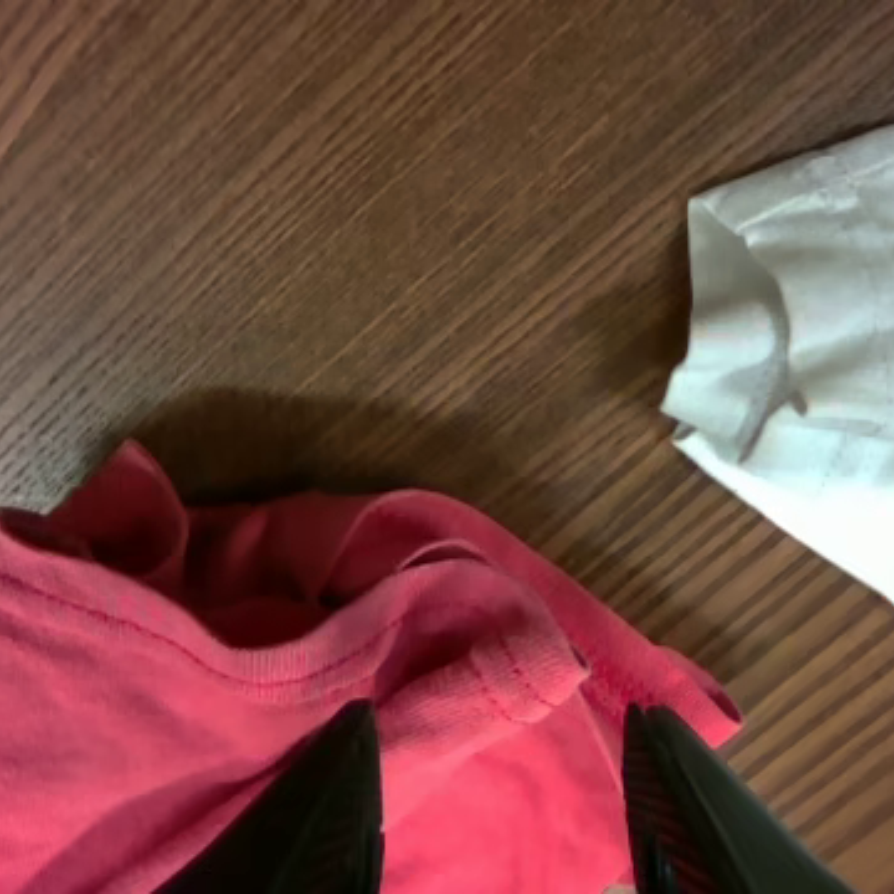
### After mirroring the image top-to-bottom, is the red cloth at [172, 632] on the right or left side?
left

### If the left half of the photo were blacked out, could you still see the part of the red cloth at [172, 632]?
no

